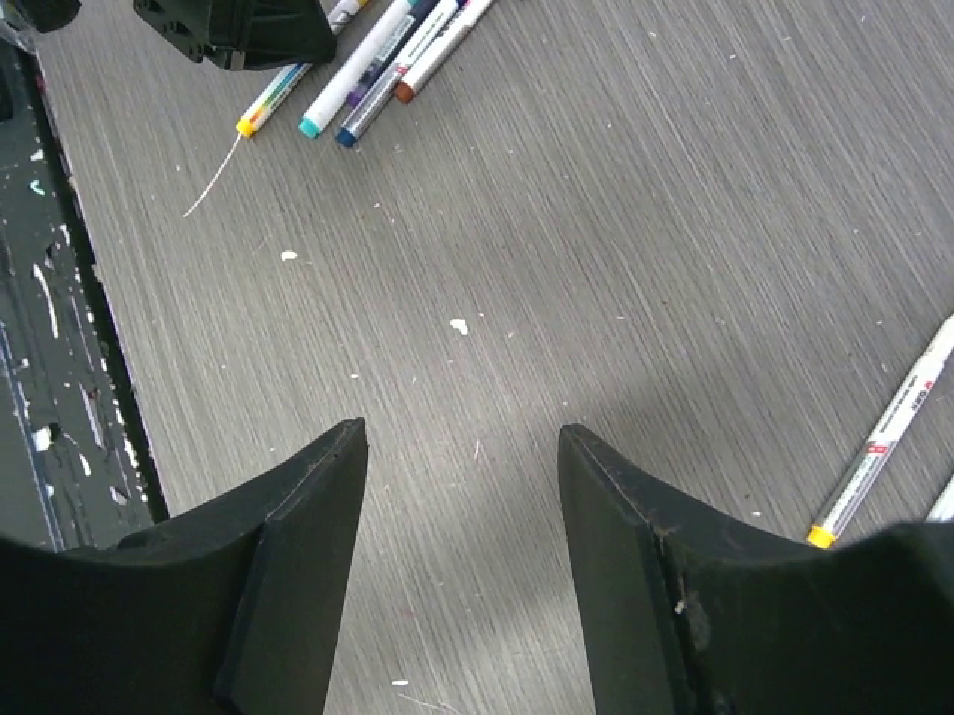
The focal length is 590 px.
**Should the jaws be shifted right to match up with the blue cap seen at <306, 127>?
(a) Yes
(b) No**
(b)

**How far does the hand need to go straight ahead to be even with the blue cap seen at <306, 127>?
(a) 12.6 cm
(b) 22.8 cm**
(b)

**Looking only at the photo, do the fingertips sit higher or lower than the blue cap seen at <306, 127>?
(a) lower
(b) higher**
(a)

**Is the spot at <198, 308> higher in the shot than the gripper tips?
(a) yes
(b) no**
(a)

